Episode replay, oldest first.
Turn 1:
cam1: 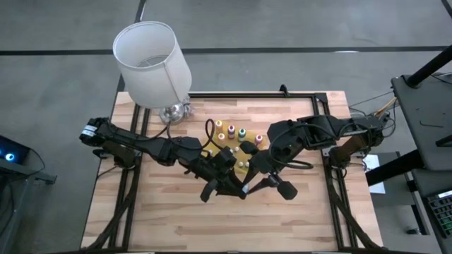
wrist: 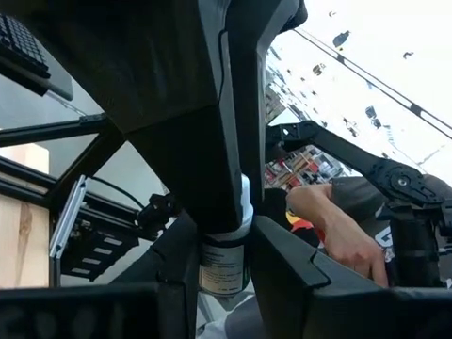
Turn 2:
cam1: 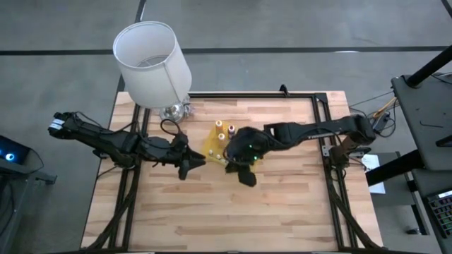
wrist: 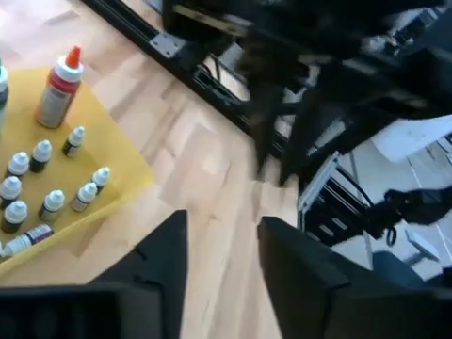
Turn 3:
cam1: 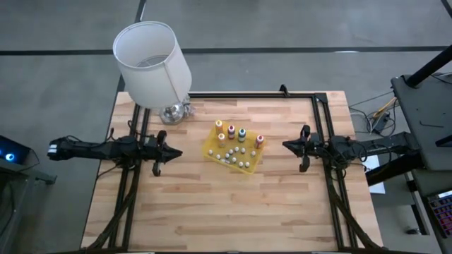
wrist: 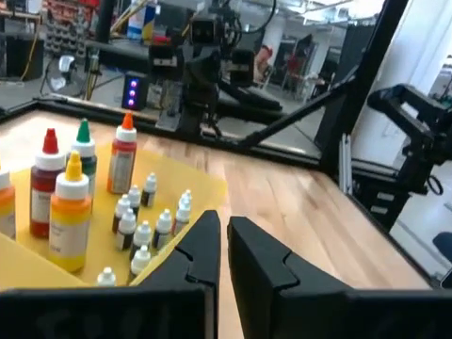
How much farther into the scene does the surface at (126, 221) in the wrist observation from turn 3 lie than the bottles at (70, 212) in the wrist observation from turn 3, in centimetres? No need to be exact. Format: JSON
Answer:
{"answer_cm": 6}
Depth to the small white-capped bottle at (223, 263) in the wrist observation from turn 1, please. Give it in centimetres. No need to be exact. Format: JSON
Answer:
{"answer_cm": 10}
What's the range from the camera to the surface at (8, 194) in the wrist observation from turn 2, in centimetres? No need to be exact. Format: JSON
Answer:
{"answer_cm": 27}
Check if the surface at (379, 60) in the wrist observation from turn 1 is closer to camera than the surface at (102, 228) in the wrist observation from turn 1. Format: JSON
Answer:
{"answer": false}
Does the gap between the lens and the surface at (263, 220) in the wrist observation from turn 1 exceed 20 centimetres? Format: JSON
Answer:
{"answer": false}
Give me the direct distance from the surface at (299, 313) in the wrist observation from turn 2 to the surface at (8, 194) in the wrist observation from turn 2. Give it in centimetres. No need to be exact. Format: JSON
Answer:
{"answer_cm": 30}
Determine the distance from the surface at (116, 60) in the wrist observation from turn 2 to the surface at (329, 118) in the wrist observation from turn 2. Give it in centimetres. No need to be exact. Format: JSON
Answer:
{"answer_cm": 47}
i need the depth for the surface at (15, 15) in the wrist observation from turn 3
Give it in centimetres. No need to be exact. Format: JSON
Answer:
{"answer_cm": 305}
